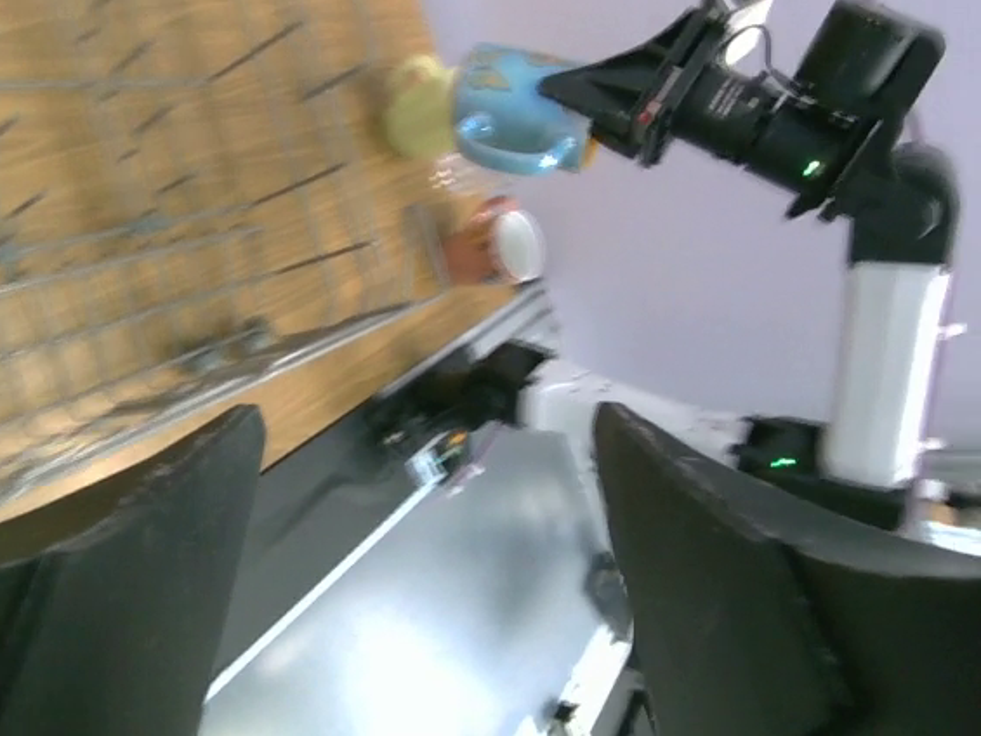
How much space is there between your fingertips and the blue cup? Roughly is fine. 0.39 m in a straight line.
